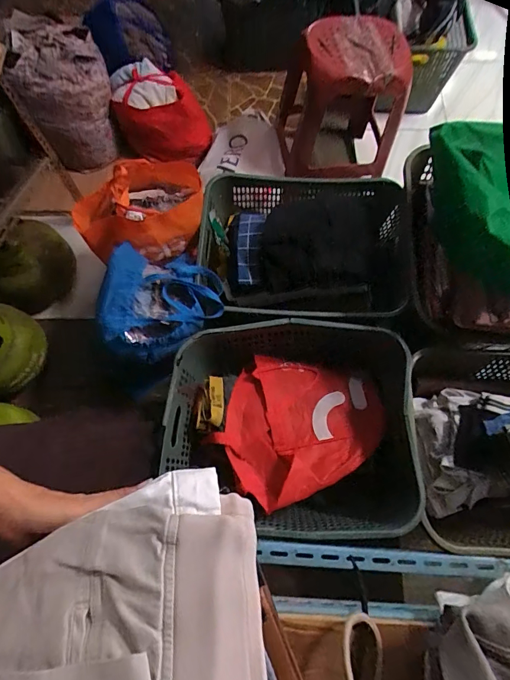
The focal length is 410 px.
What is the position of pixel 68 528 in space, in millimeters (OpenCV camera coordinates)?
(-150, 151, 324)

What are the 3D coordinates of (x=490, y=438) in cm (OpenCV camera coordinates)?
(49.6, 20.8, 85.5)

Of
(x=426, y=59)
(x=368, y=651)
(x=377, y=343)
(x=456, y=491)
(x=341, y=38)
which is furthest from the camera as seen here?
(x=426, y=59)

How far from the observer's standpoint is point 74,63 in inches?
58.01

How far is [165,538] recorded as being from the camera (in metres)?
0.295

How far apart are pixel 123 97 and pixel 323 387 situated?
52.36 inches

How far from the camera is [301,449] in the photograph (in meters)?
0.943

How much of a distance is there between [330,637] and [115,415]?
1113mm

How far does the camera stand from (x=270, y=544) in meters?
0.808

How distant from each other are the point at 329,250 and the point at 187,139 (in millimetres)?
893

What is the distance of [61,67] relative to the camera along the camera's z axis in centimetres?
146.2

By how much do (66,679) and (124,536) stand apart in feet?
0.281

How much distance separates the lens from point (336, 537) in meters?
0.814

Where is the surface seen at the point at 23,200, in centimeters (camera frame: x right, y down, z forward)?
(-81.5, -48.9, 143.8)

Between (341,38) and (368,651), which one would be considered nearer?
(368,651)

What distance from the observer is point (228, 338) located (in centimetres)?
98.7

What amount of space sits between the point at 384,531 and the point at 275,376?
16.67 inches

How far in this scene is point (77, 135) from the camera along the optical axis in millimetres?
1601

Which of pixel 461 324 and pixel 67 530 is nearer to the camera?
pixel 67 530

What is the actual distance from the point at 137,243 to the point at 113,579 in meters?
0.911

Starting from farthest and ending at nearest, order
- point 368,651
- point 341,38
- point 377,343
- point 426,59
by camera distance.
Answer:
point 426,59, point 341,38, point 377,343, point 368,651

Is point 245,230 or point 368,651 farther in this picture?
point 245,230

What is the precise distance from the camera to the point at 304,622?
404 millimetres
